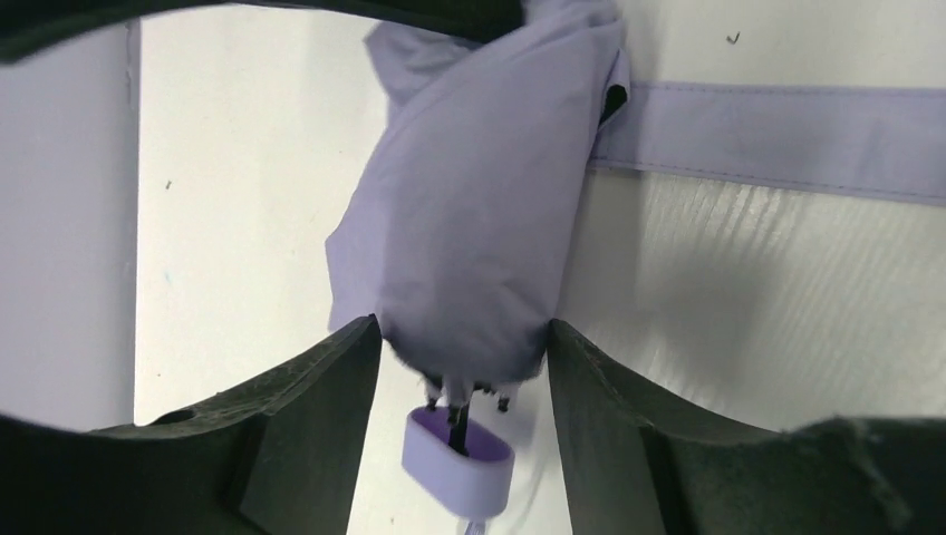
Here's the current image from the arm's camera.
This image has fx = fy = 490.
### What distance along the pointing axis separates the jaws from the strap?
4.1cm along the approach axis.

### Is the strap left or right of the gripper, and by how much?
Maybe 9.4cm to the right.

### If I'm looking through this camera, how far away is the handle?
Roughly 18.4cm.

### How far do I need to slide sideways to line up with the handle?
Approximately 0.4cm to the left.

